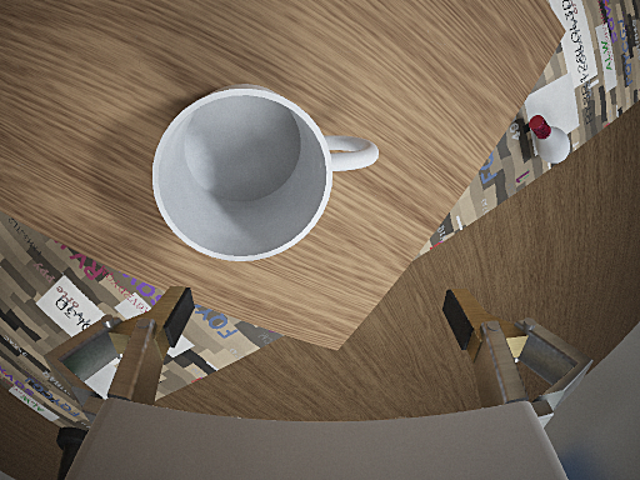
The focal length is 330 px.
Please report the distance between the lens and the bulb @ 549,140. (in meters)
about 0.243 m
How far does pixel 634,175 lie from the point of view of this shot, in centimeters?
about 153.3 cm
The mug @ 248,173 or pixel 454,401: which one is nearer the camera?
the mug @ 248,173
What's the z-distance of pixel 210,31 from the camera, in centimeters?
about 17.8 cm
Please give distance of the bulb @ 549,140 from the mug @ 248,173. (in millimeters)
about 266 mm
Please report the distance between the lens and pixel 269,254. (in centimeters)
about 17.4 cm
